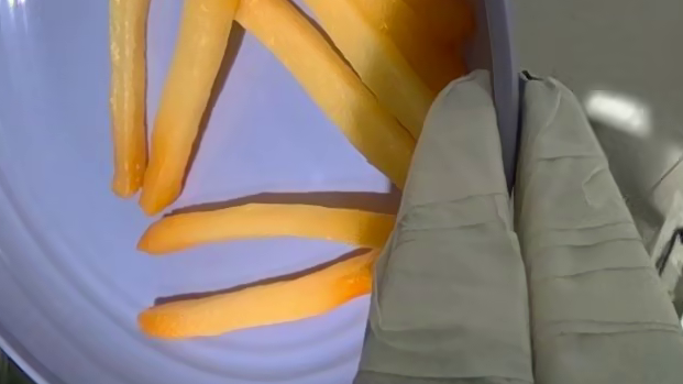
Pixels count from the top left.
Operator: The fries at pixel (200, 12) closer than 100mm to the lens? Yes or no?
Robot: No.
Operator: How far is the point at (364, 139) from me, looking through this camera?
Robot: Around 153mm.
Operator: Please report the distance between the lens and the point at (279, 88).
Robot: Around 176mm.
